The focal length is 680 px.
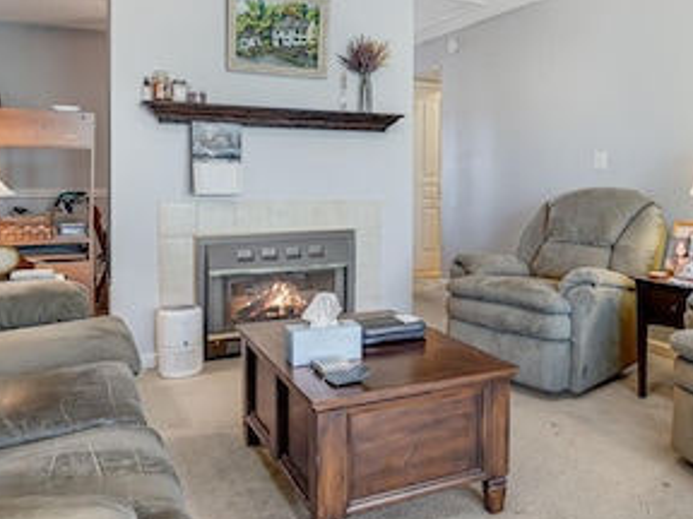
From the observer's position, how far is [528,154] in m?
5.22

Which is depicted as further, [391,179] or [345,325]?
[391,179]

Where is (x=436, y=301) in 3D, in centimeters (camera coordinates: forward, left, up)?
(580, -80, -34)

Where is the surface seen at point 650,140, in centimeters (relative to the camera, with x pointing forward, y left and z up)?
(400, -194, 75)

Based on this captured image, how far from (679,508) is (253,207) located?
9.96ft

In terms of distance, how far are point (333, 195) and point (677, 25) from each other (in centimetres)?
248

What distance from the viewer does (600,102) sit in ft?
14.5

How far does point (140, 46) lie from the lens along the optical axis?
163 inches

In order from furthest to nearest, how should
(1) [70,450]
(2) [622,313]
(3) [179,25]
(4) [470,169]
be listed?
(4) [470,169]
(3) [179,25]
(2) [622,313]
(1) [70,450]

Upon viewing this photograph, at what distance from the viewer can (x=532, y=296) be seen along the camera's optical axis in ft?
11.0

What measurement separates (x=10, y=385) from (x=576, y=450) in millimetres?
1997

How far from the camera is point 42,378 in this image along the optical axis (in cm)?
238

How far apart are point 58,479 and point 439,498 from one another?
129 centimetres

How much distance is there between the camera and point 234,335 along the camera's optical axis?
4487 mm

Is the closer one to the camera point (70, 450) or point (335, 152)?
point (70, 450)

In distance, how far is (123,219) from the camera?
4259 millimetres

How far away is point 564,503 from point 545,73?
3550mm

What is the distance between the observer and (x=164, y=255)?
4344 millimetres

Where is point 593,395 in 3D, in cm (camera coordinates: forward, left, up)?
(342, -128, -70)

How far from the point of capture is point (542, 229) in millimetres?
4318

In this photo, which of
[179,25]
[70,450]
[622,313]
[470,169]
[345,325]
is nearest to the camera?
[70,450]

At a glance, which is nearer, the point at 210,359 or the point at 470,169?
the point at 210,359

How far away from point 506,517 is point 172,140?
2.95 metres
